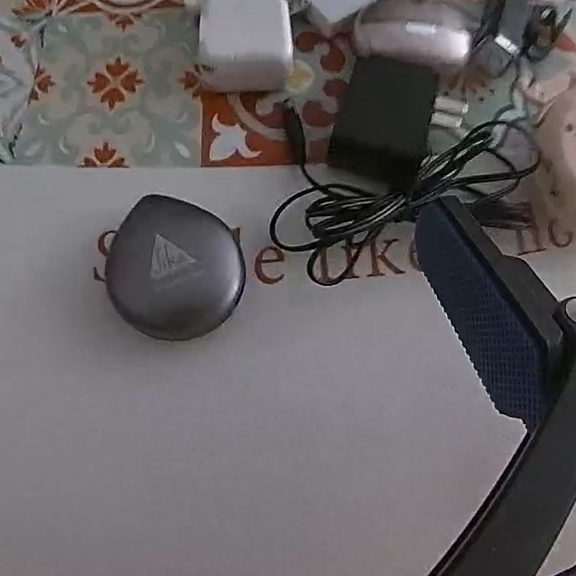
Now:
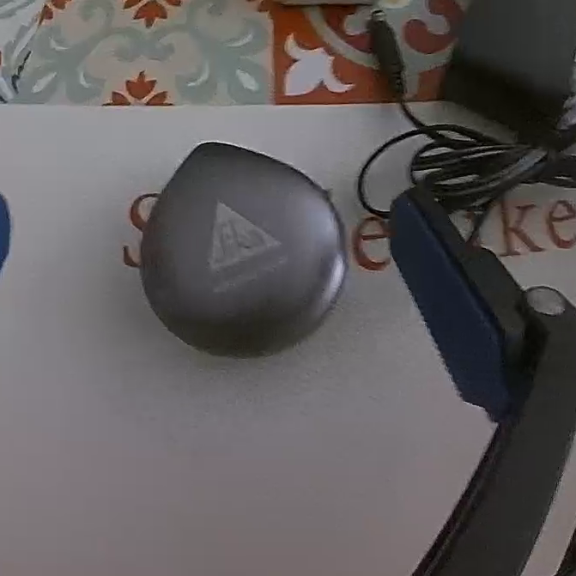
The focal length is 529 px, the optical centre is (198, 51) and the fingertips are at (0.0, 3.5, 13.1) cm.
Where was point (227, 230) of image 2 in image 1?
[162, 252]
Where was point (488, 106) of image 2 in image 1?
[363, 168]
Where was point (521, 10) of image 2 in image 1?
[386, 96]
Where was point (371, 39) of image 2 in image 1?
[278, 116]
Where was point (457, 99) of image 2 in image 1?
[338, 163]
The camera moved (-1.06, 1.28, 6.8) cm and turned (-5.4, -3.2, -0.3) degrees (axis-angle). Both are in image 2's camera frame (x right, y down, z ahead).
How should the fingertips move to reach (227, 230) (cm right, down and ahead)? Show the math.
Match in image 1: (162, 252)
Lens distortion: too large to triangulate
Depth ~ 12.5 cm
Right of the camera ~ 0.7 cm
Down from the camera ~ 4.4 cm
Offset = (right, down, depth) - fingertips = (0.7, 4.4, 12.5) - (0.0, 3.5, 13.1) = (0.7, 0.9, -0.6) cm
Between the fingers? yes
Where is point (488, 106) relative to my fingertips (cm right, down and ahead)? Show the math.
Match in image 1: (363, 168)
Lens distortion: too large to triangulate
Depth ~ 14.9 cm
Right of the camera ~ 9.2 cm
Down from the camera ~ 1.7 cm
Offset = (right, down, depth) - fingertips = (9.2, 1.7, 14.9) - (0.0, 3.5, 13.1) = (9.2, -1.8, 1.8) cm
Between the fingers? no
